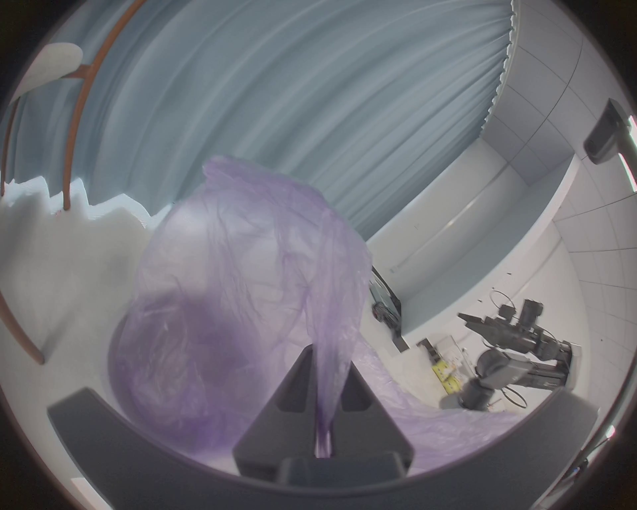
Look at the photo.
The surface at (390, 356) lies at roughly 45.1 inches from the camera.
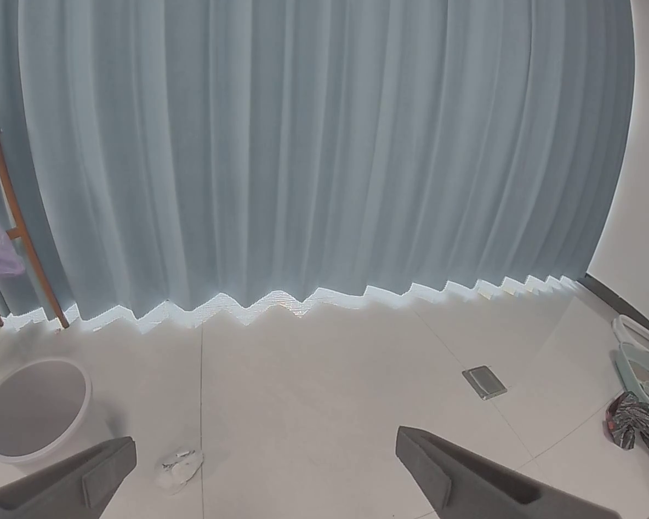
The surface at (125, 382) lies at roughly 23.3 inches from the camera.
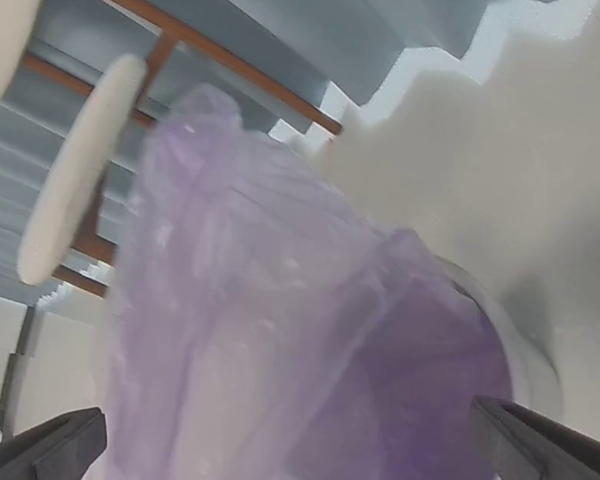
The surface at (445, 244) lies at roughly 21.3 inches from the camera.
